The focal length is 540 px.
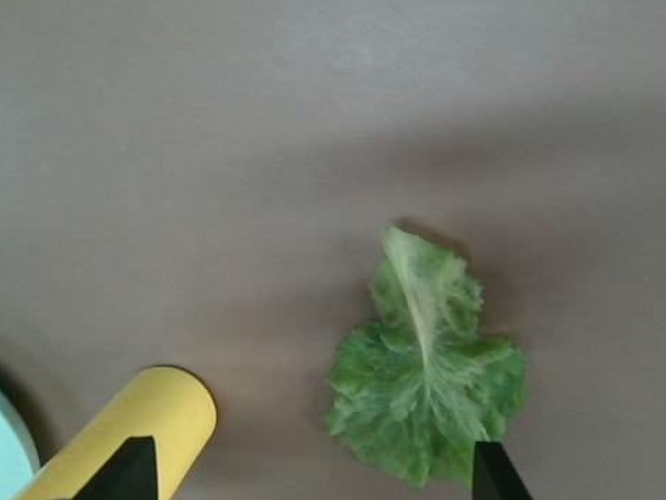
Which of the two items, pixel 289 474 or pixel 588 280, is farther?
pixel 289 474

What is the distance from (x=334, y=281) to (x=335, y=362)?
0.051 meters

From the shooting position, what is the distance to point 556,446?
1.059 ft

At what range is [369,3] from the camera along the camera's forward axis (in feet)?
0.888

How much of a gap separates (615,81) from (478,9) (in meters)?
0.076

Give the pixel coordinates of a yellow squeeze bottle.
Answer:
(115,444)

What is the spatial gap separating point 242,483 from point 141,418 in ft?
0.348

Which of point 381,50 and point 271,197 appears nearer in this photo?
point 381,50

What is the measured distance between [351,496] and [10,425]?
23.4 centimetres

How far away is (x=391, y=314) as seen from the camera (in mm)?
309

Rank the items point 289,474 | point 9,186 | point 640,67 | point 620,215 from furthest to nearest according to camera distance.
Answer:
point 289,474, point 9,186, point 620,215, point 640,67

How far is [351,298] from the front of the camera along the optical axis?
1.048 ft

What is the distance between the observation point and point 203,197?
317 millimetres

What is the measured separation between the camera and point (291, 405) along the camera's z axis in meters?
0.348

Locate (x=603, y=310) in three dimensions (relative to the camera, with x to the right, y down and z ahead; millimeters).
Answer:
(151, 34, 293)

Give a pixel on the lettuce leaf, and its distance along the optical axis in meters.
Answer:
[425,376], 0.306 meters

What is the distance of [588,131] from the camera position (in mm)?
269

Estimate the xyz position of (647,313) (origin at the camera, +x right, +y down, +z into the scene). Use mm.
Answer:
(174, 35, 289)

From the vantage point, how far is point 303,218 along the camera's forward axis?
1.016 feet
